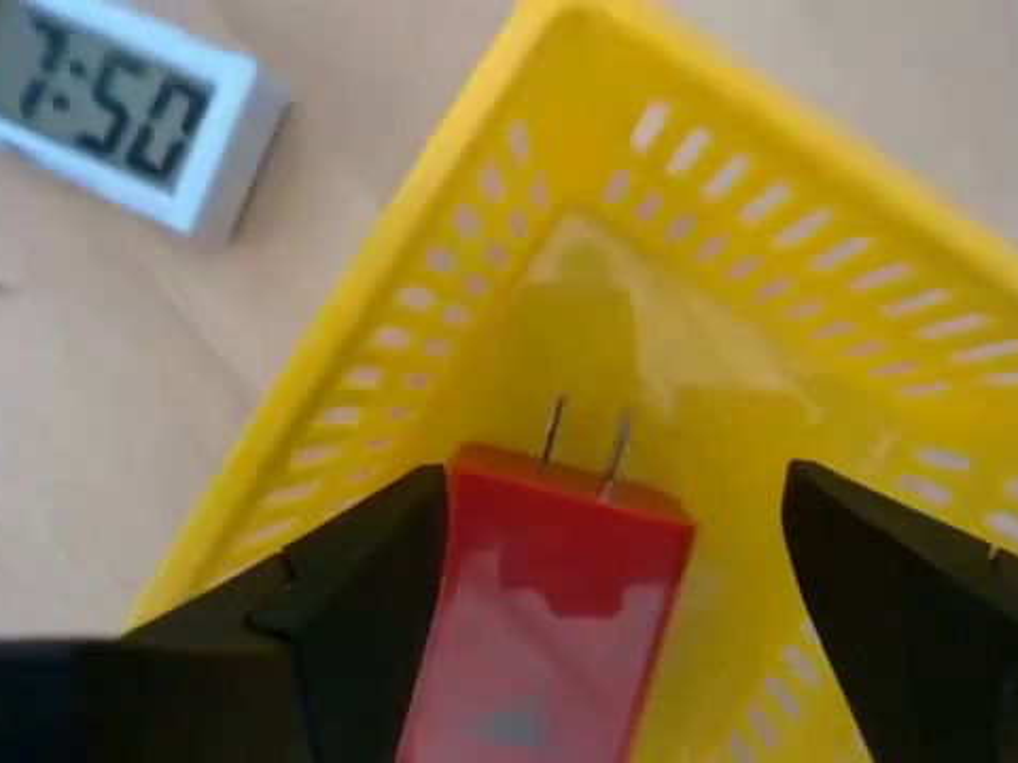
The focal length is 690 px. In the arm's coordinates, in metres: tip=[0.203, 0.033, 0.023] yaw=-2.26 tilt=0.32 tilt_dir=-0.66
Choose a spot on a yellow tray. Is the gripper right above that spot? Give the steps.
Yellow tray: pixel (650, 251)
Spot straight below the gripper: (616, 472)
Error right in the image ~ 0.008 m
Error up in the image ~ 0.043 m
Image right, in the arm's axes = (cos(yaw), sin(yaw)) = (cos(-2.26), sin(-2.26)) = (-0.636, -0.772)
Image up, in the arm's axes = (-sin(yaw), cos(yaw)) = (0.772, -0.636)
Move = error right * image right + error up * image up = 0.008 * (-0.636, -0.772) + 0.043 * (0.772, -0.636) = (0.028, -0.034) m
Goal = tip + move = (0.203, 0.033) + (0.028, -0.034) = (0.231, -0.001) m
Distance to move = sqrt(0.028**2 + (-0.034)**2) = 0.044 m
Lined up (within 0.02 m)? 0.044 >= 0.02, so no
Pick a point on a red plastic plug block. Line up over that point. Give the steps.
Red plastic plug block: pixel (569, 549)
Spot straight below the gripper: (616, 472)
Error right in the image ~ -0.009 m
Error up in the image ~ -0.011 m
Image right, in the arm's axes = (cos(yaw), sin(yaw)) = (cos(-2.26), sin(-2.26)) = (-0.636, -0.772)
Image up, in the arm's axes = (-sin(yaw), cos(yaw)) = (0.772, -0.636)
Move = error right * image right + error up * image up = -0.009 * (-0.636, -0.772) + (-0.011) * (0.772, -0.636) = (-0.003, 0.014) m
Goal = tip + move = (0.203, 0.033) + (-0.003, 0.014) = (0.200, 0.047) m
Distance to move = sqrt((-0.003)**2 + 0.014**2) = 0.014 m
Already lined up (within 0.02 m)? 0.014 < 0.02, so yes
